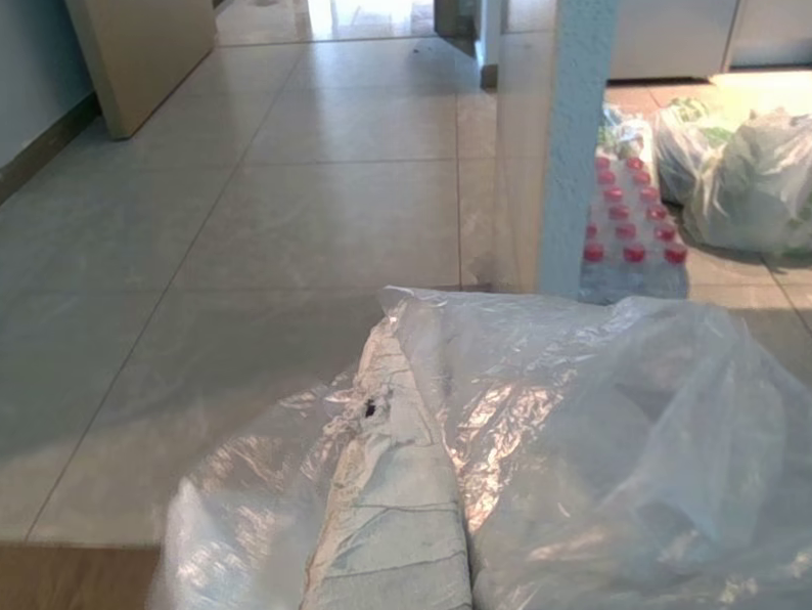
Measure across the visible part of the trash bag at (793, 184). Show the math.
True size: about 28.3 cm
Edge pixels: (783, 108), (803, 251)
Size in the image = sqrt((803 - 783)^2 + (251 - 108)^2) = 144 px
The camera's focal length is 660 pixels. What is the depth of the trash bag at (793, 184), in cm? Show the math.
Depth = focal length * true size / size in the image = 660 * 28.3 / 144 = 129.7 cm
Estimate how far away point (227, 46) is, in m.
2.790
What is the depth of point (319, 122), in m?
2.044
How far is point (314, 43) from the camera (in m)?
2.725
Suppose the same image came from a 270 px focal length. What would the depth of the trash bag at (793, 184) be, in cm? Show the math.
Depth = focal length * true size / size in the image = 270 * 28.3 / 144 = 53.1 cm
